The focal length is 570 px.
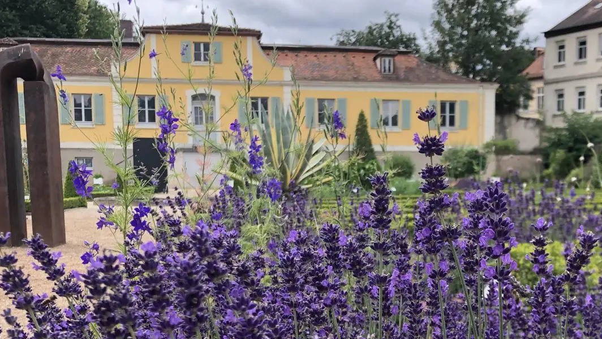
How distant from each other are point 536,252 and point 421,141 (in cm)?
53

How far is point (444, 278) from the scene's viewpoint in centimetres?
214

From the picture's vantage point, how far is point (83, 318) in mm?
1863

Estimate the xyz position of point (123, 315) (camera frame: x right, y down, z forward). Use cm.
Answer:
(-39, 32, 127)

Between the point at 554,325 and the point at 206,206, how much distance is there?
3.11 metres

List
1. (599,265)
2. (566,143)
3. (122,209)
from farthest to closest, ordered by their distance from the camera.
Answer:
(566,143) > (599,265) > (122,209)

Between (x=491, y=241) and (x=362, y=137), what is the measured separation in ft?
64.3

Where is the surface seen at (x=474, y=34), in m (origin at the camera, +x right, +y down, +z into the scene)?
(9.09, -7.06, 28.98)

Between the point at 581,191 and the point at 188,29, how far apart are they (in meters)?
15.8

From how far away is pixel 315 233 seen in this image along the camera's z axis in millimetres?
4663

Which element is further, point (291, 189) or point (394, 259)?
point (291, 189)

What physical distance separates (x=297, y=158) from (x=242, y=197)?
3.97m

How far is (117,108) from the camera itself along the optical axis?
70.5 ft

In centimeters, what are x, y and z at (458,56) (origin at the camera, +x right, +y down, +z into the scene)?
(827, -592, 2928)

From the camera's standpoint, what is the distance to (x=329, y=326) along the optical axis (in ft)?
6.59

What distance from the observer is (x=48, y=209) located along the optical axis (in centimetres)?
724

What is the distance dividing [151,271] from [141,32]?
287 cm

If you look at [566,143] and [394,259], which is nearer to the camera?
[394,259]

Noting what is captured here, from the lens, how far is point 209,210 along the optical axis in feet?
14.5

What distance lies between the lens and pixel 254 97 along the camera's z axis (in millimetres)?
21997

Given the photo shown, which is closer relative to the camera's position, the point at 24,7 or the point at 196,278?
the point at 196,278

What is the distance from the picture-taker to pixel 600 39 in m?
28.8

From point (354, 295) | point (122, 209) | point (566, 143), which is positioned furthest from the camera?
point (566, 143)
